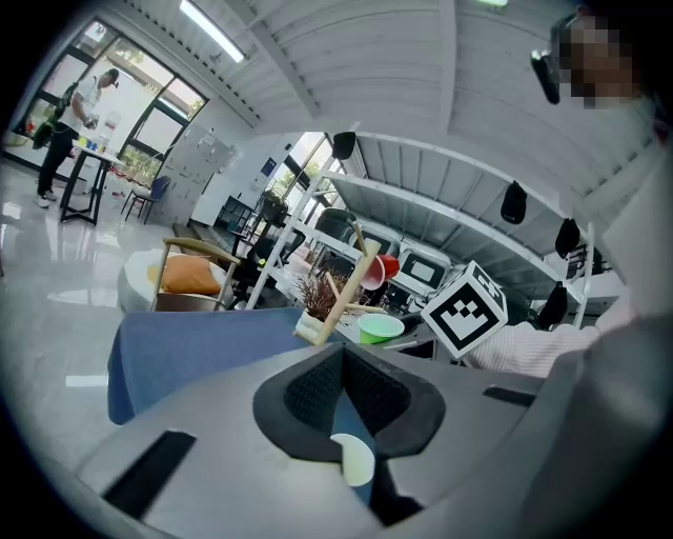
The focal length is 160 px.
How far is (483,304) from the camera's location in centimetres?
11.9

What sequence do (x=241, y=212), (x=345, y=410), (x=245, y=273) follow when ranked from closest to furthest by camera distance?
1. (x=345, y=410)
2. (x=245, y=273)
3. (x=241, y=212)

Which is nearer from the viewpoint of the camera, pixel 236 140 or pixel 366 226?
pixel 366 226

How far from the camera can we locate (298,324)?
0.501m

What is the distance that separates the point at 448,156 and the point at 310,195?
94.0cm

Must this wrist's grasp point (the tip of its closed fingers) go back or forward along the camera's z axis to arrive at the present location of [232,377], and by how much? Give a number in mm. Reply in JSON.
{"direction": "back", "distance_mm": 53}

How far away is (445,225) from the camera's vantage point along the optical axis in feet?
2.835

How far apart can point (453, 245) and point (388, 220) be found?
0.560 m

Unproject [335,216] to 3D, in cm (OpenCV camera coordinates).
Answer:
(-3.5, -36.2, 110.8)

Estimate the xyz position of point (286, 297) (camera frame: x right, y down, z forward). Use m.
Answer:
(-0.597, 0.338, 1.678)

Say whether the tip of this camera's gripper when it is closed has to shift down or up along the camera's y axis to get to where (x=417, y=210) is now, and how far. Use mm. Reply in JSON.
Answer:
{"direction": "up", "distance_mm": 399}

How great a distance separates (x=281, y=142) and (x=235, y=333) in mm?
4639

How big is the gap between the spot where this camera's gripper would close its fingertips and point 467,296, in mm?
118

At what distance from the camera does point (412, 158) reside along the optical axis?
0.977 m

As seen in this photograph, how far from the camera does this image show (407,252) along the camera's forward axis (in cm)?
89.3

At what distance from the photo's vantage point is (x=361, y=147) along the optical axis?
1147 millimetres

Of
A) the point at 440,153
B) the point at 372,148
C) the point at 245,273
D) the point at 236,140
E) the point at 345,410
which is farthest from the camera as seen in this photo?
the point at 236,140

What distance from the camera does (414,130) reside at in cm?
138.9

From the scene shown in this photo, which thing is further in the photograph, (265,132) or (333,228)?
(265,132)

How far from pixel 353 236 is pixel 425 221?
49.3 cm

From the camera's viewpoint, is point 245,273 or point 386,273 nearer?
point 386,273

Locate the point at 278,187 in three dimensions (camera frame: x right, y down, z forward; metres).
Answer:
(-1.799, -2.265, 4.115)

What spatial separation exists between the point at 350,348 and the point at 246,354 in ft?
1.054

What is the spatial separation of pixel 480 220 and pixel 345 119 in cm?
214.6

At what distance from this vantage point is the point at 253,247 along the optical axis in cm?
163.1

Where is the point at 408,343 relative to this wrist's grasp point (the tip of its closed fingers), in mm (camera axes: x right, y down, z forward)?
(73, 39, 61)

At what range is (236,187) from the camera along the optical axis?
2.962 meters
